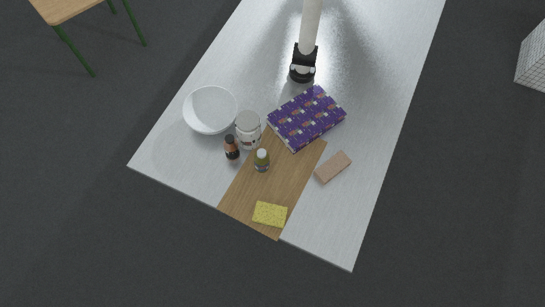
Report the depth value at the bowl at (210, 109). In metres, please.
Seen from the camera, the bowl at (210, 109) lies at a depth of 1.25 m.
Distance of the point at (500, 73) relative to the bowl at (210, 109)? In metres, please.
The real-world distance between the bowl at (210, 109) and the point at (500, 73) is approximately 2.01 m.
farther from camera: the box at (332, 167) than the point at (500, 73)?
no
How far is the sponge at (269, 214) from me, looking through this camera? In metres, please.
The sponge at (269, 214) lies at roughly 1.06 m from the camera.
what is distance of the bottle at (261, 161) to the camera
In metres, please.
Seen from the camera, the bottle at (261, 161) lies at a depth of 1.07 m.
